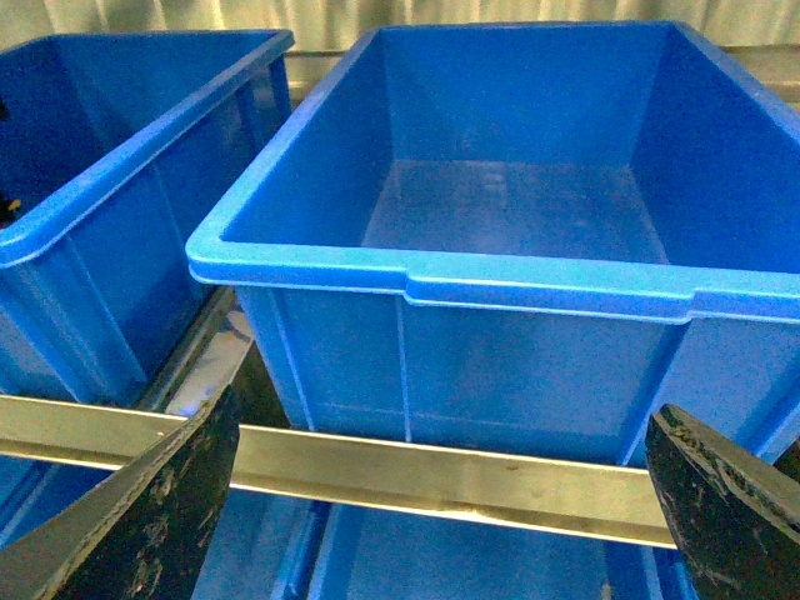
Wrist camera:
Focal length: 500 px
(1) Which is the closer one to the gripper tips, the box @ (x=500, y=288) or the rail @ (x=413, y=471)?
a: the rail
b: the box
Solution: b
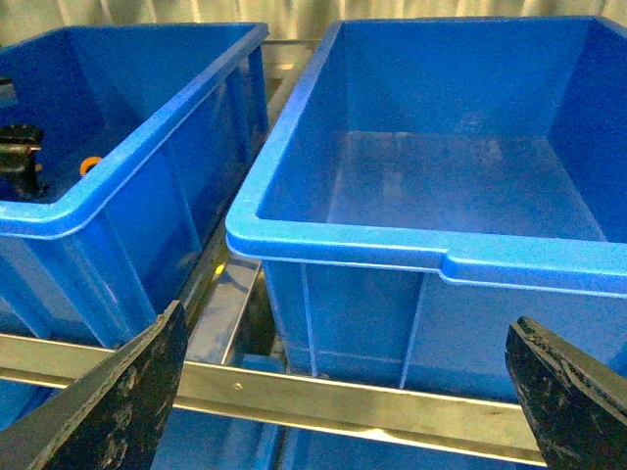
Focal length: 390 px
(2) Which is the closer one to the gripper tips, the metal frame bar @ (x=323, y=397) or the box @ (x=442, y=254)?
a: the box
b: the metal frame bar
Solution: a
